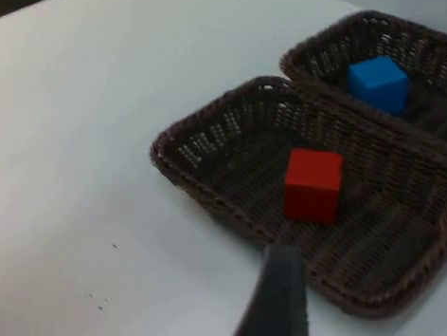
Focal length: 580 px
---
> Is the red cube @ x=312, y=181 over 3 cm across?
Yes
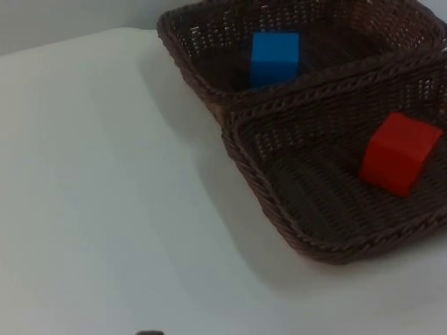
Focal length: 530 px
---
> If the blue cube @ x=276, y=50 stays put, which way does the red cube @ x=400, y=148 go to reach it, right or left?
Left
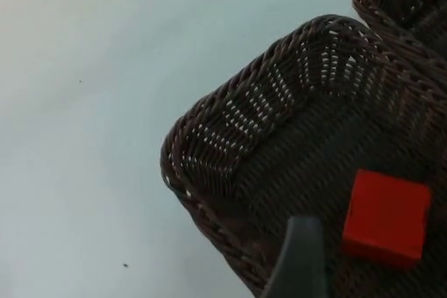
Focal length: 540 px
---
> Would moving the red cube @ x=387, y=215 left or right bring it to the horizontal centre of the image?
Left
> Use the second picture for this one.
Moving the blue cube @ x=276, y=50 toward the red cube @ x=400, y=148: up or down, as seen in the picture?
Down
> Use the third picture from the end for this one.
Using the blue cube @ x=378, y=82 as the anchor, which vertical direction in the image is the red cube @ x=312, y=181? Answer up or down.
Down
